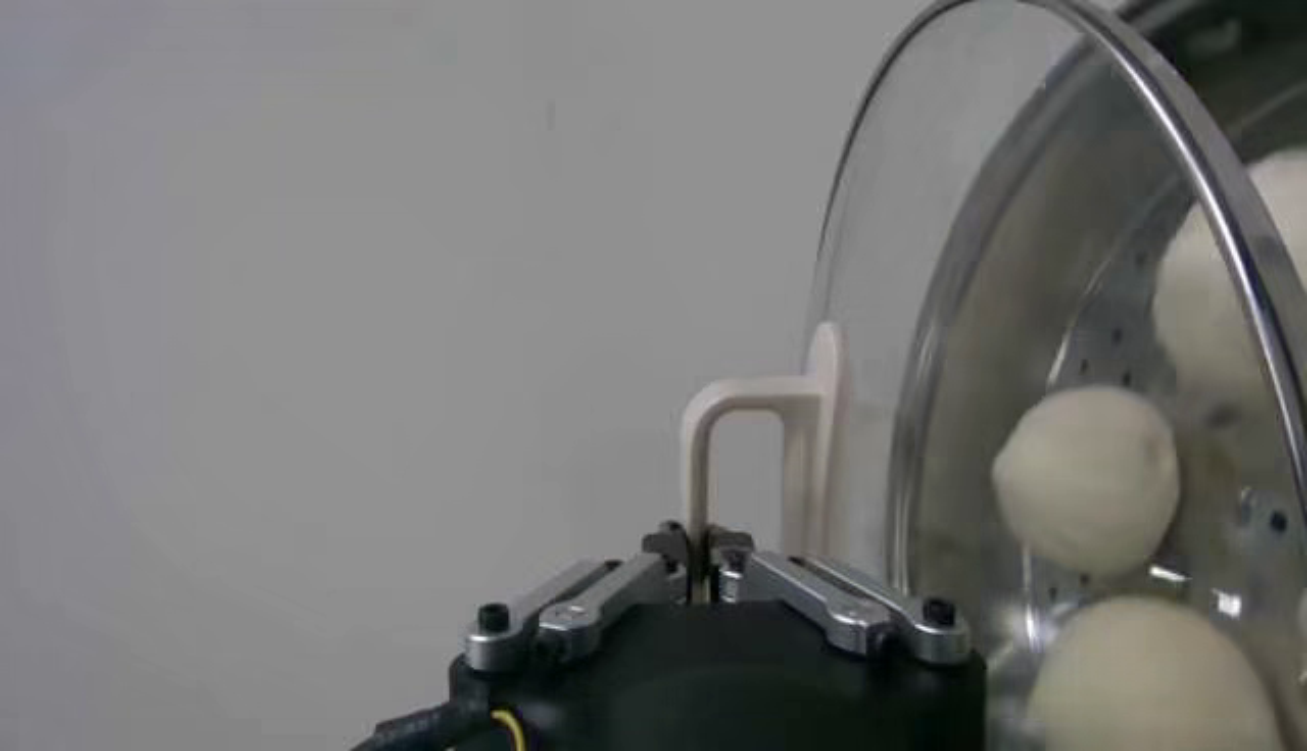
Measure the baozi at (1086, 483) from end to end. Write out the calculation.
Real size ≈ 7.5 cm
Endpoints: (1048, 561), (1132, 393)
Size in the image = sqrt((1132 - 1048)^2 + (561 - 393)^2) = 188 px
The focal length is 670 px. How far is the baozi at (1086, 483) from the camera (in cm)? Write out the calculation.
Distance = focal length * real size / size in the image = 670 * 7.5 / 188 = 26.7 cm
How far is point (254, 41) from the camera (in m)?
0.49
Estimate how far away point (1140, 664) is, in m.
0.18
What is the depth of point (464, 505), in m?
0.53
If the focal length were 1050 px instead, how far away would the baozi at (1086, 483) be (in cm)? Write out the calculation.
Distance = focal length * real size / size in the image = 1050 * 7.5 / 188 = 41.9 cm
